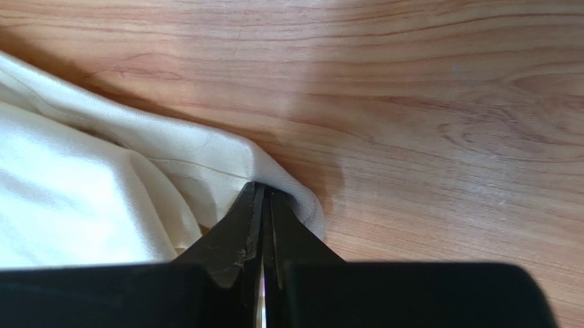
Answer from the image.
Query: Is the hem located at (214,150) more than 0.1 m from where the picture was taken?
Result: Yes.
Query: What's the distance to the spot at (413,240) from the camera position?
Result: Roughly 0.150 m.
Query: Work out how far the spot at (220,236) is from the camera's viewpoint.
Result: Roughly 0.095 m.
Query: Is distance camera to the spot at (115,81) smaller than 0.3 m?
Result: Yes.
